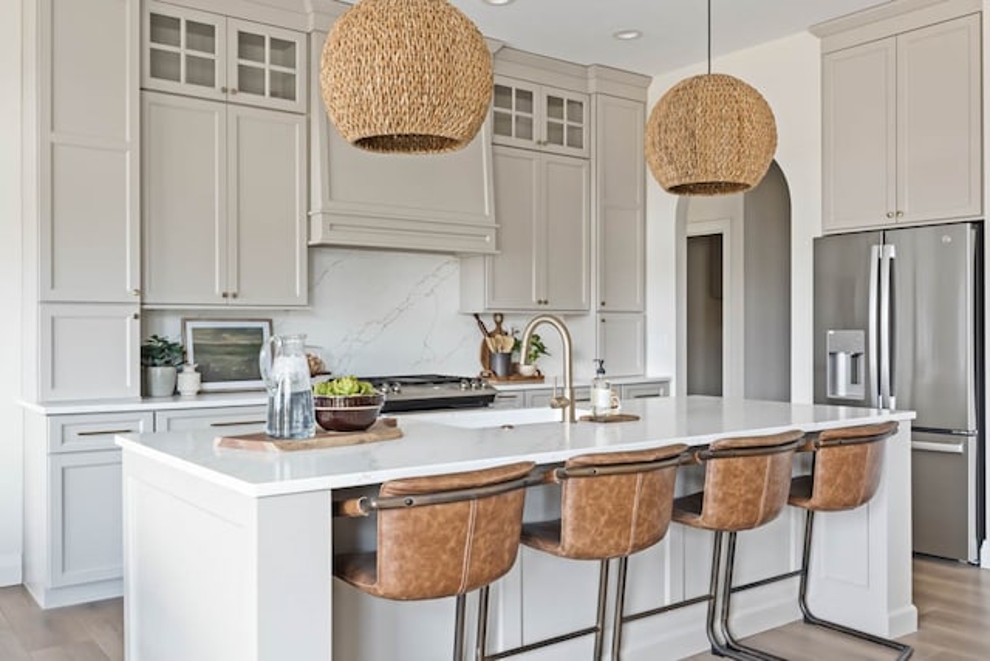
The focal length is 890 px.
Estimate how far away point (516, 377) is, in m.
5.674
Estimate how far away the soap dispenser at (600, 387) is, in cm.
329.3
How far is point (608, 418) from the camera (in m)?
3.254
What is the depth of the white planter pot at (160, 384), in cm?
435.4
